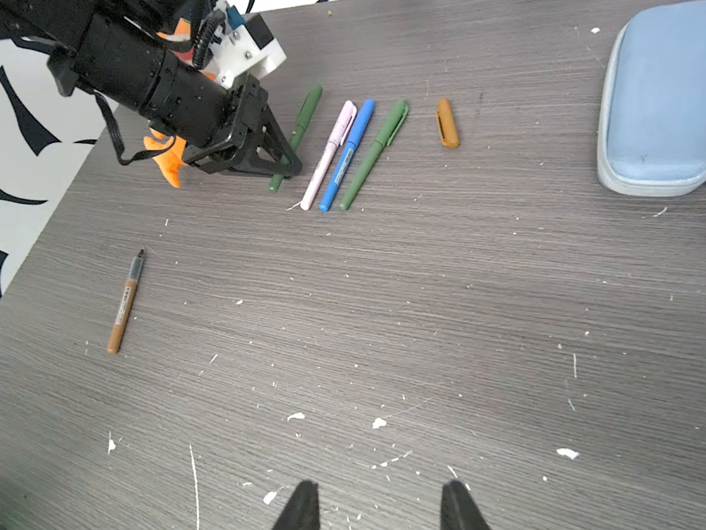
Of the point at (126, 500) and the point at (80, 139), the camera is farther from the point at (80, 139).
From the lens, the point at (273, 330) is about 15 inches away.
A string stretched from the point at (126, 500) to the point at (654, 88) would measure 22 inches.
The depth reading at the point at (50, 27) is 11 inches.
